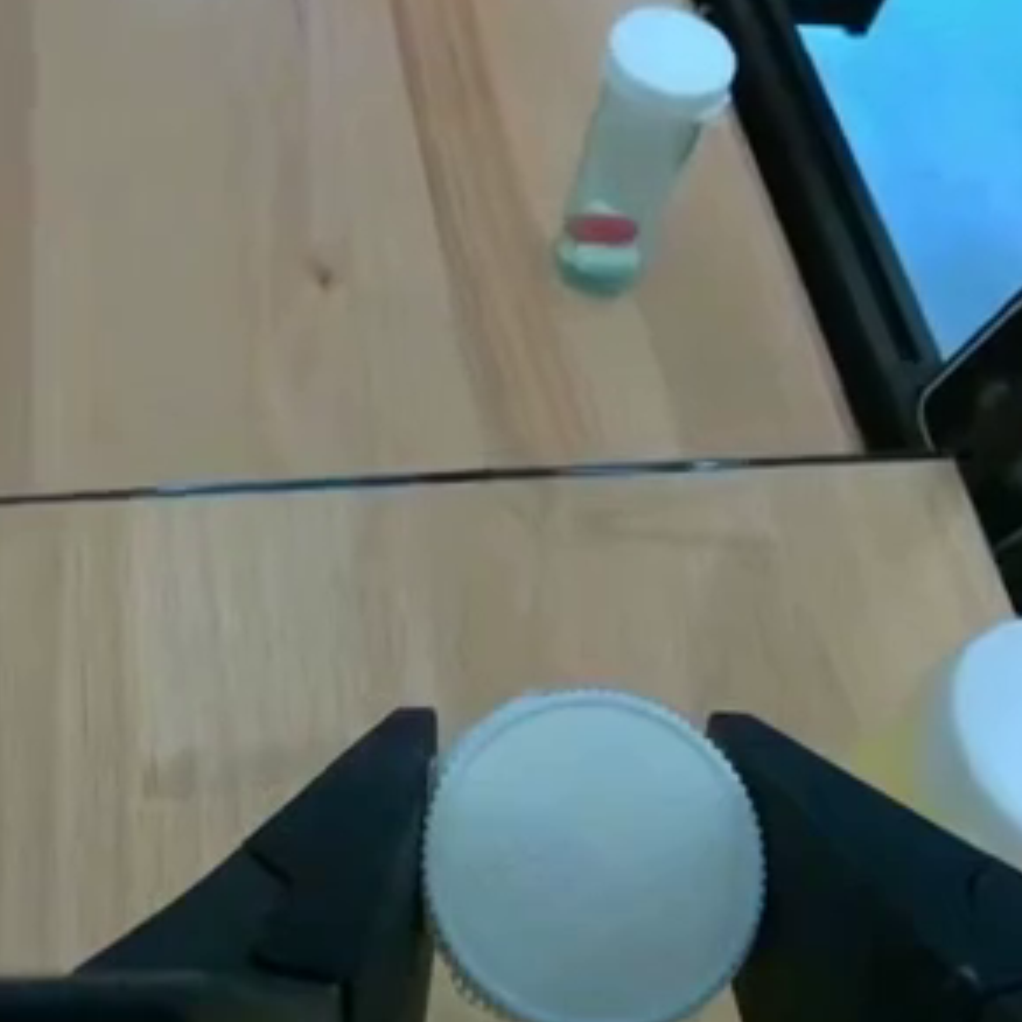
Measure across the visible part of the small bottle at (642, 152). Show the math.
True size ≈ 2.3 cm
Opposite edges: (585, 138), (687, 163)
Size in the image = √((687 - 585)² + (163 - 138)²) = 105 px
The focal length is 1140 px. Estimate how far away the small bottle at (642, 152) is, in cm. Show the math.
Depth = focal length × true size / size in the image = 1140 × 2.3 / 105 = 25.0 cm
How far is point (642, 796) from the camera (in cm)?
8.8
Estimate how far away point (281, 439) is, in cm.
24.5
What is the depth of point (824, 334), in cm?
29.2
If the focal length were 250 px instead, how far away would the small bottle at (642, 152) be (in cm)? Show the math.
Depth = focal length × true size / size in the image = 250 × 2.3 / 105 = 5.5 cm
